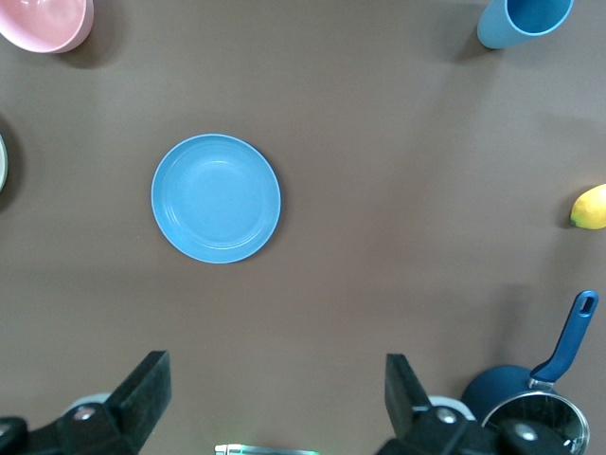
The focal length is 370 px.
Depth of the blue plate near (215,190) from the viewer? Tell me briefly. It's roughly 57.8 centimetres from the lens.
how wide the blue plate near (215,190) is? Tell me briefly. roughly 19.8 centimetres
